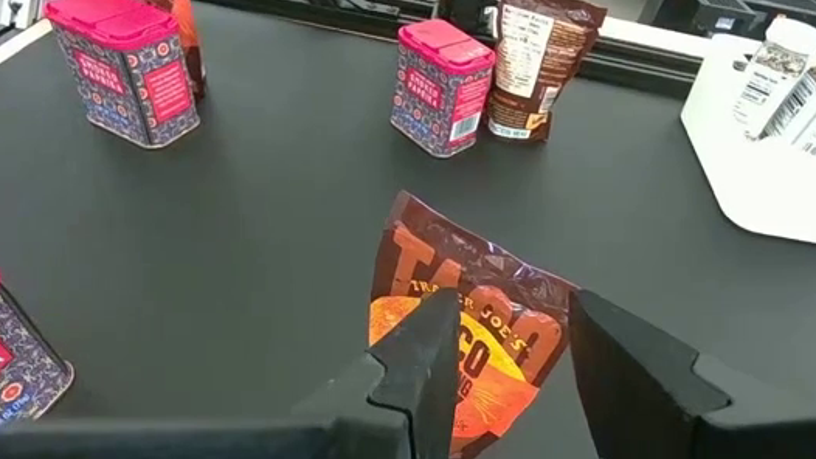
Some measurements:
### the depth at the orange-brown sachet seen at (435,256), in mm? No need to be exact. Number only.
182

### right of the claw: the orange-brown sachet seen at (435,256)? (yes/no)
no

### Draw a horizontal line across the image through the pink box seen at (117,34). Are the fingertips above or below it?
below

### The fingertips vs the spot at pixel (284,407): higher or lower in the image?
higher

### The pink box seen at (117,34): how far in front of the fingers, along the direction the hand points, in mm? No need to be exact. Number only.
216

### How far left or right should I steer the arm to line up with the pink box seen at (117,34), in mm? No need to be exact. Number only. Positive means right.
-216

